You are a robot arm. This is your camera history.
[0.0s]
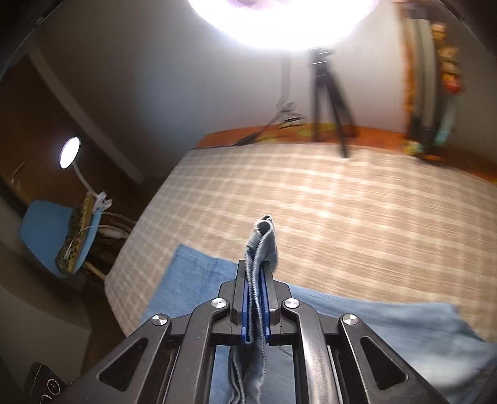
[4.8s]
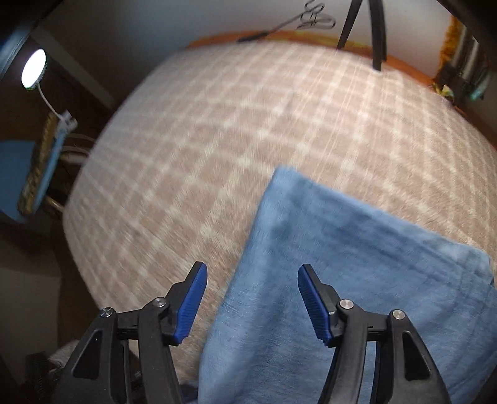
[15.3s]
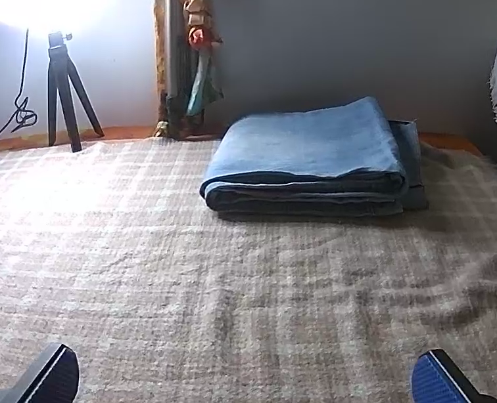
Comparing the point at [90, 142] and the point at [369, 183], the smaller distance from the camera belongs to the point at [369, 183].
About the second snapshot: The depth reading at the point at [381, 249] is 12.9 cm.
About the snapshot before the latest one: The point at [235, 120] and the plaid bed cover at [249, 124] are 2.3 cm apart.
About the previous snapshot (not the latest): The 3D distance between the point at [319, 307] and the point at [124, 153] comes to 35.9 cm.
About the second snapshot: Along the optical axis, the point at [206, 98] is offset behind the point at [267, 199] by 8.8 cm.
